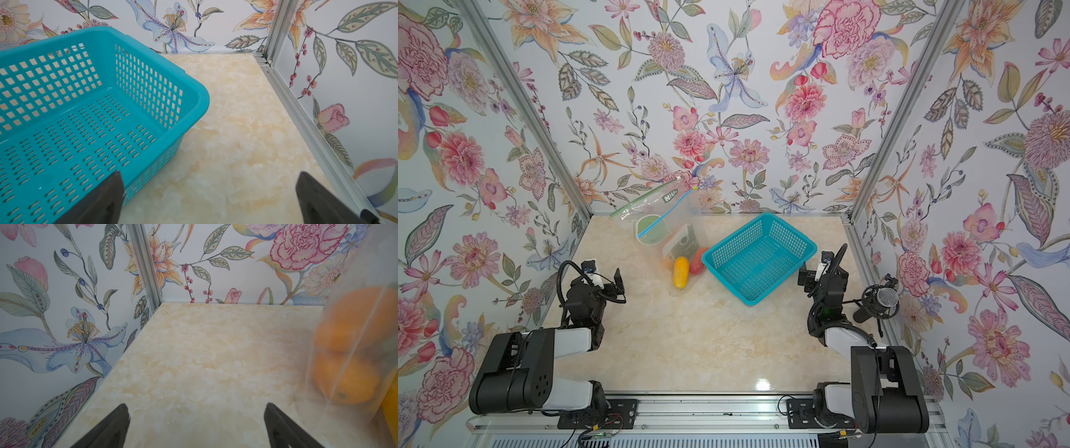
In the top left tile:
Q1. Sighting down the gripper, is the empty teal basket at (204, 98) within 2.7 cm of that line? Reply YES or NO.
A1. YES.

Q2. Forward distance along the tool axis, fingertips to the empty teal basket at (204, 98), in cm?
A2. 10.5 cm.

